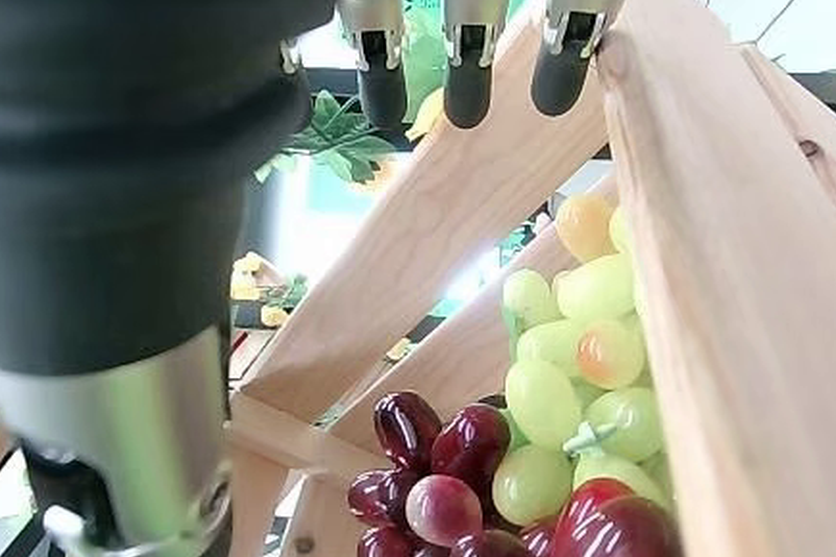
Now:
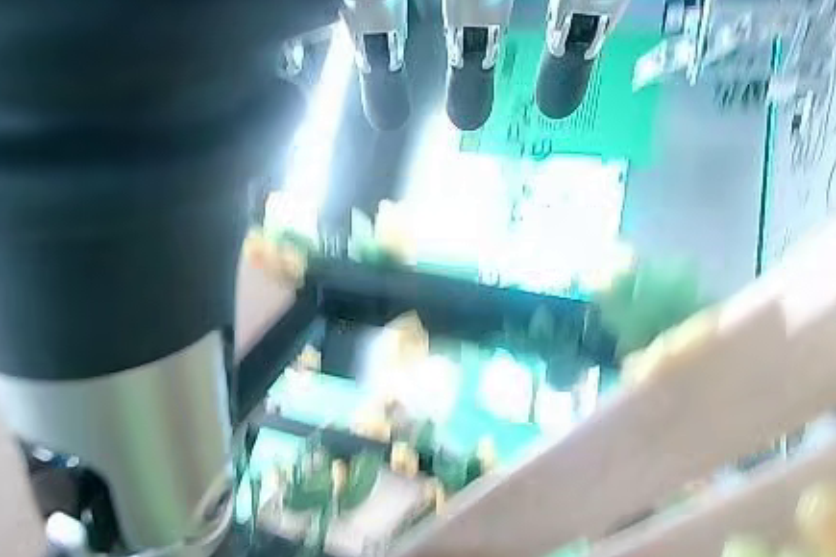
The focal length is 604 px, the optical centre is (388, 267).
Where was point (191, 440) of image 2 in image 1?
on the gripper
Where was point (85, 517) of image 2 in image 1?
on the gripper
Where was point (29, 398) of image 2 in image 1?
on the gripper
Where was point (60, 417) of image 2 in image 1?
on the gripper
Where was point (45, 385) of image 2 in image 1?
on the gripper
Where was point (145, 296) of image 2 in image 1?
on the gripper
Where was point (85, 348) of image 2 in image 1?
on the gripper
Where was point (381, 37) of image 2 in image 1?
on the gripper
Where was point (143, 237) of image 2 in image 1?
on the gripper
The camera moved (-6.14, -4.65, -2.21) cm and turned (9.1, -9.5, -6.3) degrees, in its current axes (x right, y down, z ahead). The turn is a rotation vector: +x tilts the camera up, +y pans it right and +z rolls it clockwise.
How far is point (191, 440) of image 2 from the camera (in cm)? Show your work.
Match in image 1: it moves with the camera, so can't triangulate
Estimated depth ~ 10.2 cm
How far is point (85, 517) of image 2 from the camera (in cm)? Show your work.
Match in image 1: it moves with the camera, so can't triangulate
Estimated depth ~ 10.8 cm
